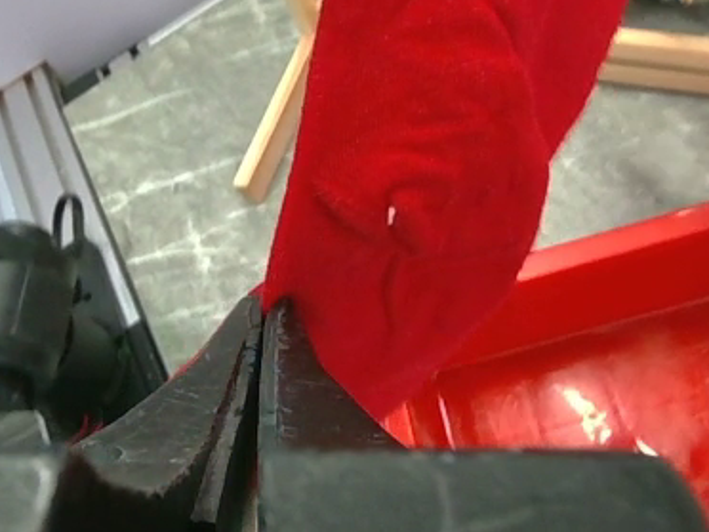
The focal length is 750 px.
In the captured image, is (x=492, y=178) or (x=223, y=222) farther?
(x=223, y=222)

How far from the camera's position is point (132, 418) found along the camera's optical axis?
87mm

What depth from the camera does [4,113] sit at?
609 millimetres

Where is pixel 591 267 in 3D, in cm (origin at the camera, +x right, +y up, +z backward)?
(10.7, 0.0, -35.1)

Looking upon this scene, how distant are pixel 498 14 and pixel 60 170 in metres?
0.499

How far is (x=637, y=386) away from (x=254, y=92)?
1.068 ft

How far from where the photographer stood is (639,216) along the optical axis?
1.416ft

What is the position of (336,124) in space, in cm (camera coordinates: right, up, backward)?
(-0.4, 2.6, -13.7)

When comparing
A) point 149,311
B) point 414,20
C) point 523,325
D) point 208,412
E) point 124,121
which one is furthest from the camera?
point 124,121

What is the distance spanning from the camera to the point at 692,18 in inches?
18.69

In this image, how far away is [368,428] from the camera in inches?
3.33

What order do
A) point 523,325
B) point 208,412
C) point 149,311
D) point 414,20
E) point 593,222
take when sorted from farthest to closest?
point 149,311
point 593,222
point 523,325
point 414,20
point 208,412

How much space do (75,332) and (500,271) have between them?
0.327 meters

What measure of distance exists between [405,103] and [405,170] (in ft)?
0.040

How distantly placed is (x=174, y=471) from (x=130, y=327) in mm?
442

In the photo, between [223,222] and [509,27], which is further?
[223,222]

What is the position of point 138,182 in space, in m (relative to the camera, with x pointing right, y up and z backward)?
(-0.160, 0.062, -0.540)

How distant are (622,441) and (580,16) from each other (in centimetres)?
27.9

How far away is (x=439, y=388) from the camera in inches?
16.39

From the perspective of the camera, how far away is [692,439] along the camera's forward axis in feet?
1.235

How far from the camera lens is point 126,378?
458 millimetres

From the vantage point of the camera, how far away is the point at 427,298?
15.6 centimetres

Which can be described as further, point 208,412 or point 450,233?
point 450,233
